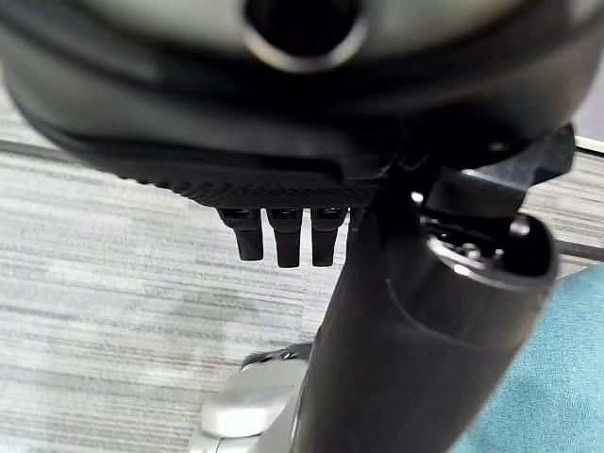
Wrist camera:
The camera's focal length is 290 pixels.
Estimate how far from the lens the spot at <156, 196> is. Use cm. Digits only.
68.9
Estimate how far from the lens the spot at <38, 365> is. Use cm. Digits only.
57.2
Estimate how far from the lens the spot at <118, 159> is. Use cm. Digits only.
6.2
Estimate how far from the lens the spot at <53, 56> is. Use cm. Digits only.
4.5
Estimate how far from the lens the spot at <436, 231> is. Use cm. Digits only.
6.4
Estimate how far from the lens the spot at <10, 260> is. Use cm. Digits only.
62.1
